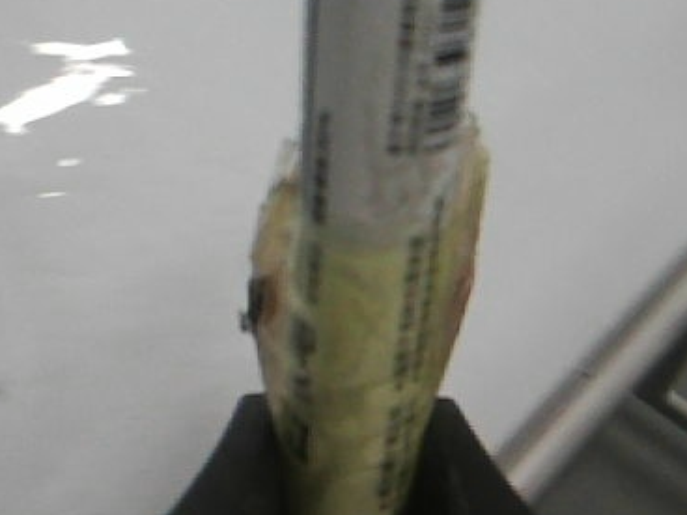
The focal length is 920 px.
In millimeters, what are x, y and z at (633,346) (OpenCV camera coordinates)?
(84, 25, 268)

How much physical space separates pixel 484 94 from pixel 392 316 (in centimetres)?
15.1

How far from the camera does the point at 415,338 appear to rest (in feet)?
0.296

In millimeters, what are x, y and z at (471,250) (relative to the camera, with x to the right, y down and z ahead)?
(13, -1, 94)

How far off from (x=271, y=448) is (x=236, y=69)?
0.121 meters

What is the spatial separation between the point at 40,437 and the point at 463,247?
121 mm

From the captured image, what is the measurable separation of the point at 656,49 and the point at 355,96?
0.681ft

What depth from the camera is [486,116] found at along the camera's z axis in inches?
9.03

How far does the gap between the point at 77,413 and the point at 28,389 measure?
1.1 cm

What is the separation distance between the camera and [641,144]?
0.259m

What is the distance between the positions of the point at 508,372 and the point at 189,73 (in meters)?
0.114

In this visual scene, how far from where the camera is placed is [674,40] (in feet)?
0.858

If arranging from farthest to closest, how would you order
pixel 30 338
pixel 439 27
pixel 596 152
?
pixel 596 152
pixel 30 338
pixel 439 27

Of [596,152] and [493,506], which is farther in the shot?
[596,152]

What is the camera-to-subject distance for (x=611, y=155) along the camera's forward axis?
9.99 inches

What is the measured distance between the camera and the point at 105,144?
189 mm

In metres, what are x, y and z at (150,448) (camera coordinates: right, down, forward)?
(-0.040, 0.039, 0.194)

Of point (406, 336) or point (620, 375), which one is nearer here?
point (406, 336)

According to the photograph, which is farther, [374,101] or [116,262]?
[116,262]

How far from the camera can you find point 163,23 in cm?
19.4

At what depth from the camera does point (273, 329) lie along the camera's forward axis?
0.095 metres

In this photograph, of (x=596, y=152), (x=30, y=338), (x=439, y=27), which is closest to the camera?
(x=439, y=27)

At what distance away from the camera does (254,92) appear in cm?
20.4
